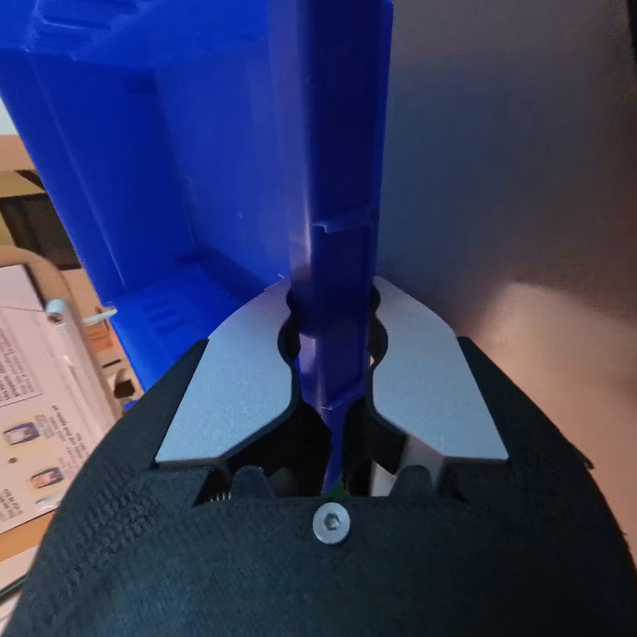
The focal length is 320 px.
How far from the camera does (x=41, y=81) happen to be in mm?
231

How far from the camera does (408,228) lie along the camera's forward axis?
16.6cm

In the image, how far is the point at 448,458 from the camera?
6.2cm

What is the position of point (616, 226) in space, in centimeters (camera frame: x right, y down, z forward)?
(10.3, -3.2, 10.2)

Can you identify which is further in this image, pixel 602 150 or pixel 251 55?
pixel 251 55

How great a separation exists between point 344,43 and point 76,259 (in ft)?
8.234

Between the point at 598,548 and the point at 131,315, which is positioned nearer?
the point at 598,548

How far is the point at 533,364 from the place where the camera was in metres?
0.140

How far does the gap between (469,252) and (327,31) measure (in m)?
0.110

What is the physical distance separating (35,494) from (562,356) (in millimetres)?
532

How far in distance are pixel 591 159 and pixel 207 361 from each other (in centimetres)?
14.1

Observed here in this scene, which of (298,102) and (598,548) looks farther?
(298,102)

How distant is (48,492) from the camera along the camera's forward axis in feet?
1.301

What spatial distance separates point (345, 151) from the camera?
0.270 ft

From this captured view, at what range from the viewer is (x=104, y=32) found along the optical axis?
7.19 inches

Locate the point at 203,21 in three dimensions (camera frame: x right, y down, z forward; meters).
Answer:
(-0.052, -0.137, 0.142)

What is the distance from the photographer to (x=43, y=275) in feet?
1.111
